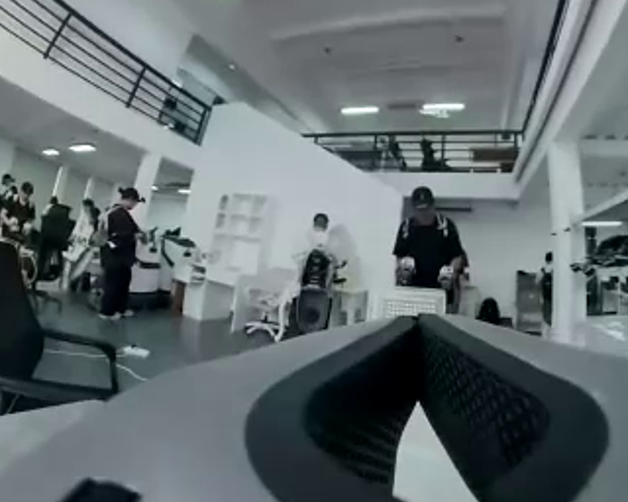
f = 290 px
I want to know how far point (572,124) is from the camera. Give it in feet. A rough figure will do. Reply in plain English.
Roughly 6 ft.
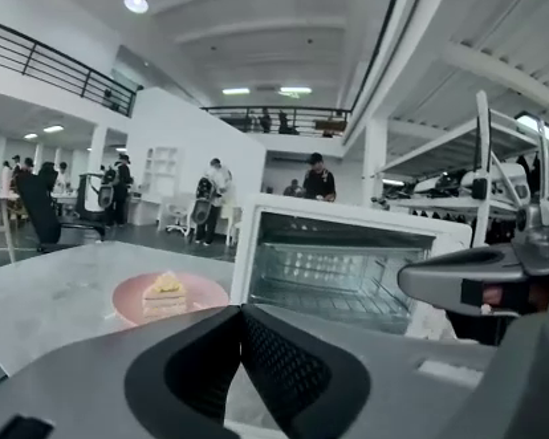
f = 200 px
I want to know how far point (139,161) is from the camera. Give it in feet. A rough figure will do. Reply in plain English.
Roughly 13 ft.
